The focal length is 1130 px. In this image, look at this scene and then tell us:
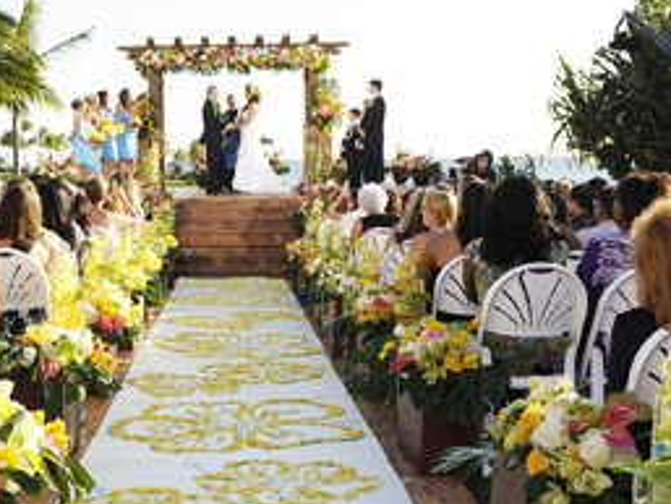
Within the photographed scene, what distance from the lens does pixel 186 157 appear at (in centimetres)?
2694

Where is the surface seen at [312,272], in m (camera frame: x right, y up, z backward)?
(-0.24, -0.21, -11.19)

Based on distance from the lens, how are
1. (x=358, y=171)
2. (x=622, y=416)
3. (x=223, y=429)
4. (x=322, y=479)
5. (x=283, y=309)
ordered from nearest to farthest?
1. (x=622, y=416)
2. (x=322, y=479)
3. (x=223, y=429)
4. (x=283, y=309)
5. (x=358, y=171)

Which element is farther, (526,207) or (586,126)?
(586,126)

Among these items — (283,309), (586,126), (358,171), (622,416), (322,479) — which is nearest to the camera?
(622,416)

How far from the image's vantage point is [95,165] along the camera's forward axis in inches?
694

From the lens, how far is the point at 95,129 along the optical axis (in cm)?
1768

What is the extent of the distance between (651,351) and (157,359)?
5856 millimetres

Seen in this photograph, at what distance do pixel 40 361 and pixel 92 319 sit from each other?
3.95 ft

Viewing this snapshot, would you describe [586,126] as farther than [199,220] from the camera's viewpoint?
Yes

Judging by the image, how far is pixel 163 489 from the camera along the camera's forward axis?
5.01 metres

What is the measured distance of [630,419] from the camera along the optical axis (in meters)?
3.26

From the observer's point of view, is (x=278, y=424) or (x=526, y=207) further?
(x=278, y=424)

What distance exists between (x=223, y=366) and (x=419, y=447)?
3.24 m

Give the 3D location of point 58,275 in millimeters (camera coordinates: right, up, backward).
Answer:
(-1421, -118, -5707)

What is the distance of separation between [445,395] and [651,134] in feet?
53.4

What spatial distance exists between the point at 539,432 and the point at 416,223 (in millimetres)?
4155

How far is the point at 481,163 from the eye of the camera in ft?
46.2

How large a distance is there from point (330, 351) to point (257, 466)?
3.89 meters

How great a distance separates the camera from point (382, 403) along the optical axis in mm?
6742

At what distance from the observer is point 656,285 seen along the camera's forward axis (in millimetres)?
3396

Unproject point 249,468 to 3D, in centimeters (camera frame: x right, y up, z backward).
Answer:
(-42, -105, -541)

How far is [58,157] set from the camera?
1757 cm
